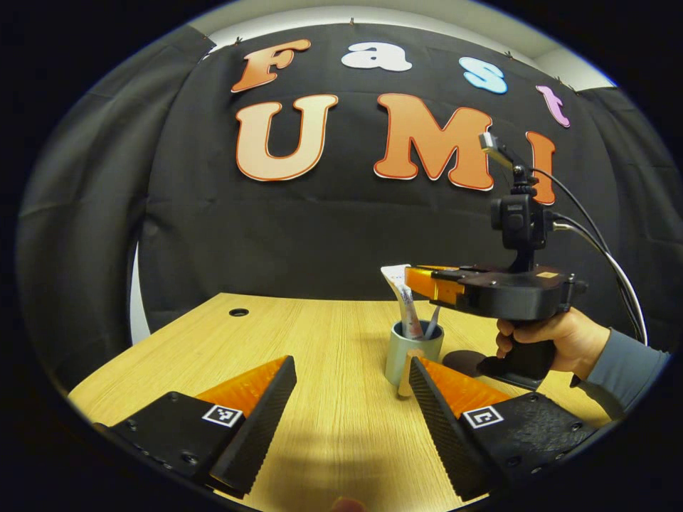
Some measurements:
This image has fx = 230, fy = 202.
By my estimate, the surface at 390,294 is 27.8 in from the camera.
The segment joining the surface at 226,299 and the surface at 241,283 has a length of 3.2 in.
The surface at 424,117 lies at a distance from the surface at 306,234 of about 21.6 in.
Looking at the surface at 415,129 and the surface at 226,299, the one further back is the surface at 226,299.
